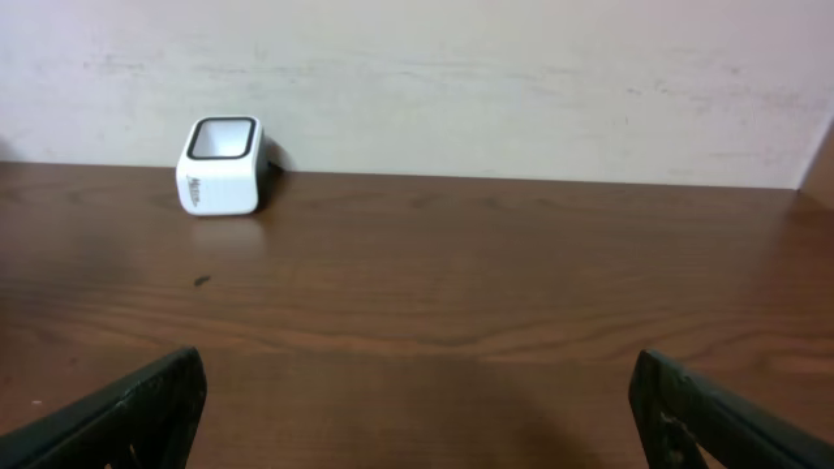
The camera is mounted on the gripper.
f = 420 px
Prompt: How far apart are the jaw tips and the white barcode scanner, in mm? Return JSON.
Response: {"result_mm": 449}

